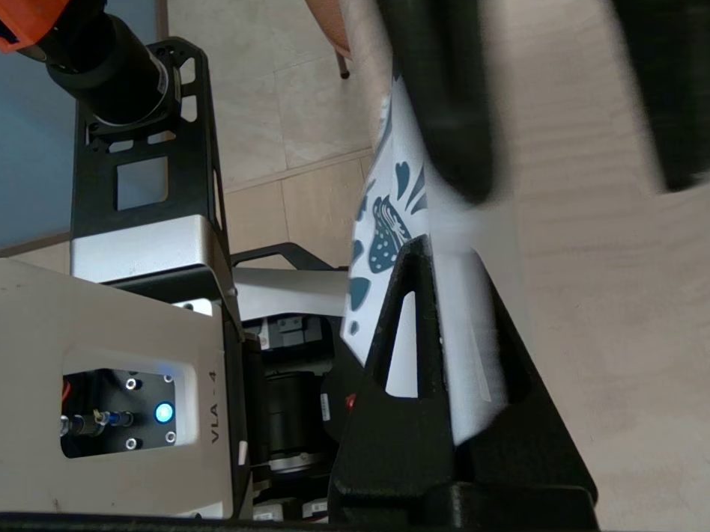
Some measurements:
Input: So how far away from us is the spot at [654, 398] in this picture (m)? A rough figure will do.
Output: Somewhere near 0.20m.
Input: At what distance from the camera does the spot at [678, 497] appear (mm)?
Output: The depth is 190mm.
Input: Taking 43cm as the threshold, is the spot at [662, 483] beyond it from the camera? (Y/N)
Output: N.
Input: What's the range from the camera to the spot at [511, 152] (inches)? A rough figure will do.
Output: Its depth is about 10in.
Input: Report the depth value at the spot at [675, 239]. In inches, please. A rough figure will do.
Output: 9in, roughly.
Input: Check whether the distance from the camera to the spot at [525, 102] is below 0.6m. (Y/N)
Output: Y.
